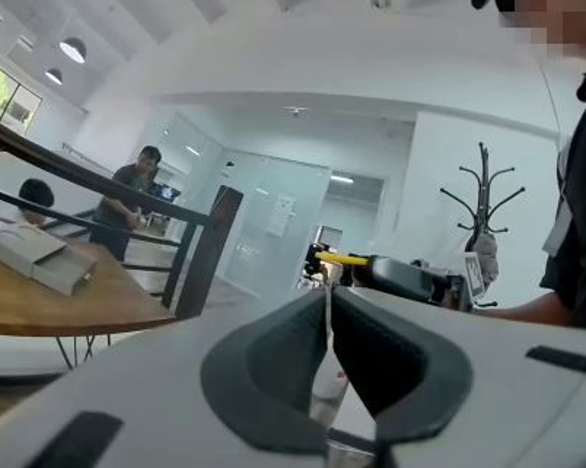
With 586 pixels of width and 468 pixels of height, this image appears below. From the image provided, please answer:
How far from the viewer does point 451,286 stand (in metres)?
0.224

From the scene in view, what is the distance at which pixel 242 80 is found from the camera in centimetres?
191.5

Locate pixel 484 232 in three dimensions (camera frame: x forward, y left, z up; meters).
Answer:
(0.823, -0.905, -0.033)

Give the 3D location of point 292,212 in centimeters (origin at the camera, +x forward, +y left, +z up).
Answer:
(381.6, 1.7, 37.3)

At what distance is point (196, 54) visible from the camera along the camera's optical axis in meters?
2.468

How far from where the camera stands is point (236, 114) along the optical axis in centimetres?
442.0

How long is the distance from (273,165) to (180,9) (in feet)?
11.128

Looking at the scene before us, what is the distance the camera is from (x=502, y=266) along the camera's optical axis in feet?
3.345

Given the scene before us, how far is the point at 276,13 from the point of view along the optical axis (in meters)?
1.990

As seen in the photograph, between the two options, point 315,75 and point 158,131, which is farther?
point 158,131

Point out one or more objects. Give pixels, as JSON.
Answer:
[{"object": "box", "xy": [40, 251]}]

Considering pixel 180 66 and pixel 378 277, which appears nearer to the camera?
pixel 378 277

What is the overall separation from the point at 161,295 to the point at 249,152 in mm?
3450

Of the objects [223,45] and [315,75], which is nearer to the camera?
[315,75]

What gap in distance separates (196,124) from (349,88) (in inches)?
145.53

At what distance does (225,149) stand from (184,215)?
3.716 meters

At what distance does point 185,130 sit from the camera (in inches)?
153.59

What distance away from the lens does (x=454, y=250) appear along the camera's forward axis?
1108 mm
